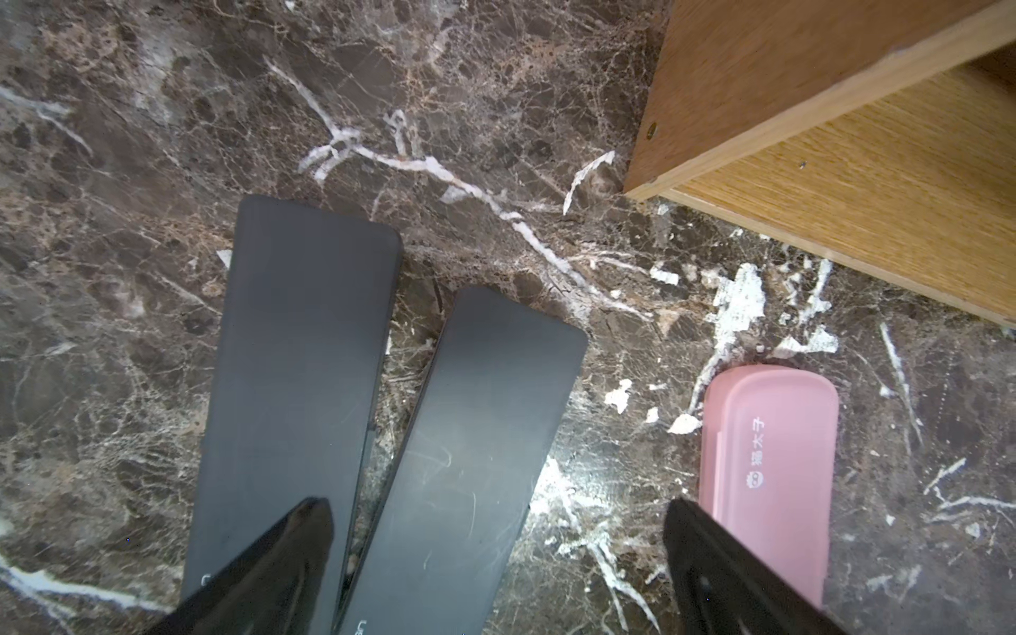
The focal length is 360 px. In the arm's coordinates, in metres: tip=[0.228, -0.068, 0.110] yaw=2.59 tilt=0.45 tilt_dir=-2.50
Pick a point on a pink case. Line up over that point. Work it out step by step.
Pink case: at (770, 413)
Going straight down, the gripper lands at: (470, 421)
Offset right in the picture ≈ 0.170 m
Offset up in the picture ≈ -0.007 m (measured in the arm's xy plane; from this camera angle, the point appears above the landing spot)
Picture right, in the arm's axes = (cos(yaw), sin(yaw)) = (cos(2.59), sin(2.59)) = (-0.852, 0.524)
Picture up, in the arm's axes = (-sin(yaw), cos(yaw)) = (-0.524, -0.852)
Move = offset right · picture right + offset up · picture up = 0.170 · (-0.852, 0.524) + (-0.007) · (-0.524, -0.852) = (-0.141, 0.095) m
New position = tip + move = (0.228, -0.068) + (-0.141, 0.095) = (0.087, 0.027) m
Length of the move = √((-0.141)² + 0.095²) = 0.170 m
Lined up to begin with (within 0.02 m)? 0.170 ≥ 0.02, so no
